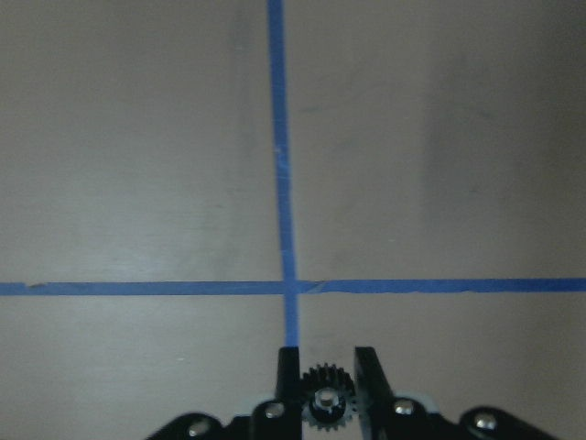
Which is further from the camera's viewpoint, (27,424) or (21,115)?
(27,424)

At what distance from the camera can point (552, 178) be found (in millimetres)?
275

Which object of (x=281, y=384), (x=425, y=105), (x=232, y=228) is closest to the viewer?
(x=281, y=384)

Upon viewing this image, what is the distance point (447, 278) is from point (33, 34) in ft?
1.029

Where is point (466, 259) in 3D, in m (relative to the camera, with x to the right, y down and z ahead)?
(0.116, 0.027, 0.288)

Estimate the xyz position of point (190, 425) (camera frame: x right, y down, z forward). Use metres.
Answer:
(-0.025, 0.050, 0.103)

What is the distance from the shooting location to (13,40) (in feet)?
0.886

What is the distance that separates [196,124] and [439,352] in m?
0.230

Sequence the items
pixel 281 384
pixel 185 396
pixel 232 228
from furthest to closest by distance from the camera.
pixel 185 396
pixel 232 228
pixel 281 384

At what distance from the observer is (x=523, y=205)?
0.279 metres

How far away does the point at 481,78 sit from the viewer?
26.4cm

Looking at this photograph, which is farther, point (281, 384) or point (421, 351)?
point (421, 351)

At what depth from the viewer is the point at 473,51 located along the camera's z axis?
0.261 meters

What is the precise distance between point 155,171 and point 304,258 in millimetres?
116

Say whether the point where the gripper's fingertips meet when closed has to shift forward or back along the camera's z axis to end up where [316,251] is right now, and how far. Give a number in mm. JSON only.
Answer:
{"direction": "forward", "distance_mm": 131}

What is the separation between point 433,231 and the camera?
28.5 cm

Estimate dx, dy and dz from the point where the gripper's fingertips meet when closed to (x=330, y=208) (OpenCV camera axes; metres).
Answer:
(0.012, -0.065, 0.124)

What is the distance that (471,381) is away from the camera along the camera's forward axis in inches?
12.06

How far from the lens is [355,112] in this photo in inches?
10.67

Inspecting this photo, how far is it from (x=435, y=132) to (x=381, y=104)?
3.9 cm

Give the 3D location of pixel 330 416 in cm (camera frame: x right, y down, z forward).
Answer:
(1.2, 7.0, 15.1)

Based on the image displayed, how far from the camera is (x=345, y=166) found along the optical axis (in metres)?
0.278

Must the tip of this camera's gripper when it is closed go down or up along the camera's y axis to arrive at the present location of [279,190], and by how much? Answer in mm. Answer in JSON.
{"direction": "up", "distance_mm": 77}

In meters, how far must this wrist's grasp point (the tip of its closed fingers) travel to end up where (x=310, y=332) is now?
0.145

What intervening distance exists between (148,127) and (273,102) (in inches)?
3.27

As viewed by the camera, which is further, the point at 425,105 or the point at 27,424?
the point at 27,424

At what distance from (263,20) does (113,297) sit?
8.38 inches
